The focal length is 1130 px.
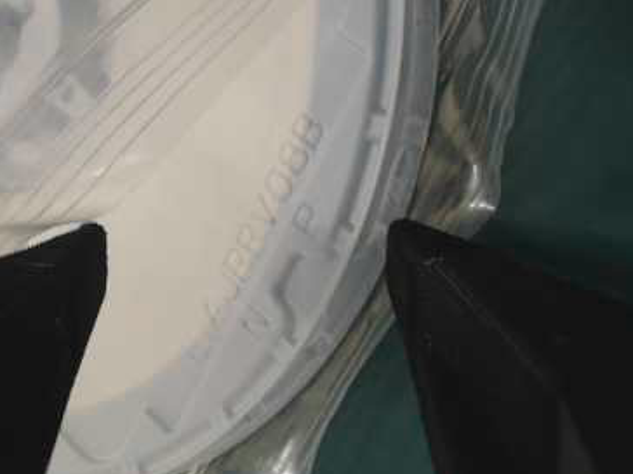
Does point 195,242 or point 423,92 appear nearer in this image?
point 423,92

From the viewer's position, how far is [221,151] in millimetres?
191

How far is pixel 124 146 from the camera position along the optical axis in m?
0.203

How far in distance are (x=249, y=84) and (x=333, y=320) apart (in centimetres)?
4.1

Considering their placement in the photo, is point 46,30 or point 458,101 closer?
point 458,101

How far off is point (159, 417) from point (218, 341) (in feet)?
0.069

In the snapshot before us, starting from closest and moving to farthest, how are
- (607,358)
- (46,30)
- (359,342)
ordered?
(607,358), (359,342), (46,30)

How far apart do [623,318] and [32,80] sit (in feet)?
0.468

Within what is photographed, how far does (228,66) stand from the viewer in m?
0.188

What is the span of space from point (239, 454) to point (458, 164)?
6.5 centimetres

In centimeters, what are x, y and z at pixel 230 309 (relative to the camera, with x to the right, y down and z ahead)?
(-1.4, 1.2, 19.0)

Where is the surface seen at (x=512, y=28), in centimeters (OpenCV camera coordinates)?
(2.9, -3.1, 16.7)

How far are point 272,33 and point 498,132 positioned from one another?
0.133ft

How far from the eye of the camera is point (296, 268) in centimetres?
18.3

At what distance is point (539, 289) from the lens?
119 millimetres

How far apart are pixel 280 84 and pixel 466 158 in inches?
1.28

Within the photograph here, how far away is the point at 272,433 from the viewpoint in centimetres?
19.4

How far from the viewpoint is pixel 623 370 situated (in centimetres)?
9.5

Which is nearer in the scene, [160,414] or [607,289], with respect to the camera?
[607,289]

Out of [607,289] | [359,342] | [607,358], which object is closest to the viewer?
[607,358]

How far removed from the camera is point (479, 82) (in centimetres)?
17.0

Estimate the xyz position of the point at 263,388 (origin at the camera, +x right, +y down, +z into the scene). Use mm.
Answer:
(-9, 25, 188)

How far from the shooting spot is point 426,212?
17.6 cm
